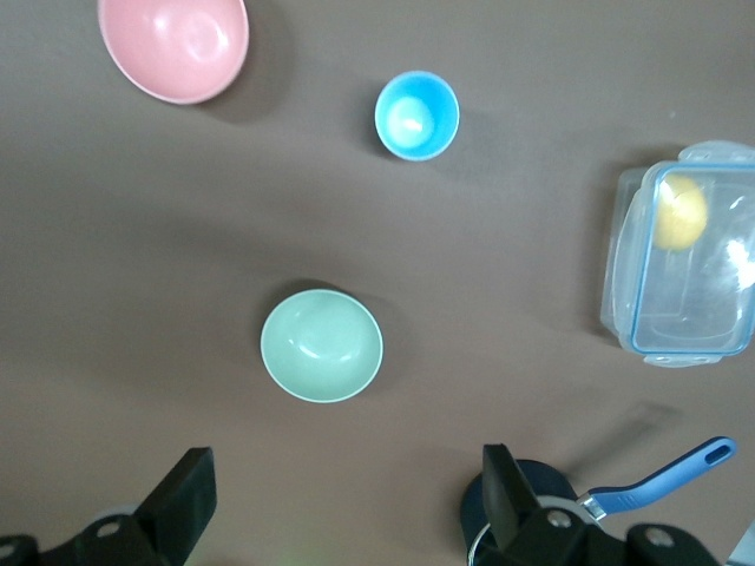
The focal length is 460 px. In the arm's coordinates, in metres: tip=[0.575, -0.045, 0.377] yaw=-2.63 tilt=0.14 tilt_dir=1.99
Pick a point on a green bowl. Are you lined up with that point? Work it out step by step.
Green bowl: pixel (321, 344)
Going straight down, the gripper lands at: (371, 254)
Error right in the image: about -0.062 m
Error up in the image: about -0.110 m
Image right, in the arm's axes = (cos(yaw), sin(yaw)) = (cos(-2.63), sin(-2.63)) = (-0.872, -0.490)
Image up, in the arm's axes = (-sin(yaw), cos(yaw)) = (0.490, -0.872)
Move = error right * image right + error up * image up = -0.062 * (-0.872, -0.490) + (-0.110) * (0.490, -0.872) = (0.000, 0.126) m
New position = tip + move = (0.575, -0.045) + (0.000, 0.126) = (0.575, 0.081) m
Length of the move = sqrt(0.000^2 + 0.126^2) = 0.126 m
Lined up (within 0.02 m)? 0.126 >= 0.02, so no
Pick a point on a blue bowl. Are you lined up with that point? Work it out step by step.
Blue bowl: pixel (418, 105)
Going straight down, the gripper lands at: (371, 254)
Error right in the image: about 0.053 m
Error up in the image: about 0.160 m
Image right, in the arm's axes = (cos(yaw), sin(yaw)) = (cos(-2.63), sin(-2.63)) = (-0.872, -0.490)
Image up, in the arm's axes = (-sin(yaw), cos(yaw)) = (0.490, -0.872)
Move = error right * image right + error up * image up = 0.053 * (-0.872, -0.490) + 0.160 * (0.490, -0.872) = (0.032, -0.165) m
New position = tip + move = (0.575, -0.045) + (0.032, -0.165) = (0.607, -0.210) m
Length of the move = sqrt(0.032^2 + (-0.165)^2) = 0.168 m
Lined up (within 0.02 m)? 0.168 >= 0.02, so no
